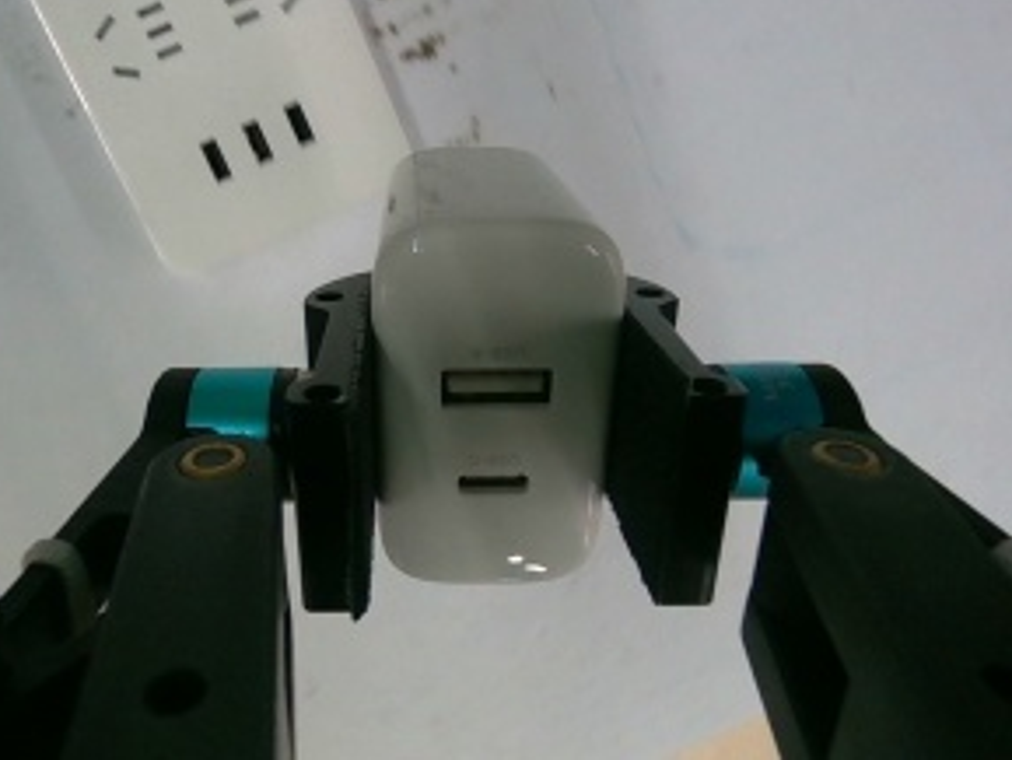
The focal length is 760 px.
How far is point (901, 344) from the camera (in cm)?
30.6
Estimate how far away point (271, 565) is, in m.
0.060
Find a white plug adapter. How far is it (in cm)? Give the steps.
Location: (498, 278)
Endpoints: (379, 364), (614, 364)
Size in pixels = 614 - 379 = 235 px
True size ~ 3.0 cm
Distance = focal length * true size / size in pixels = 760 * 3.0 / 235 = 9.7 cm
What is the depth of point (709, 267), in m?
0.290
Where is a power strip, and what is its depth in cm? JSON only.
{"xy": [194, 15], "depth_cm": 22.7}
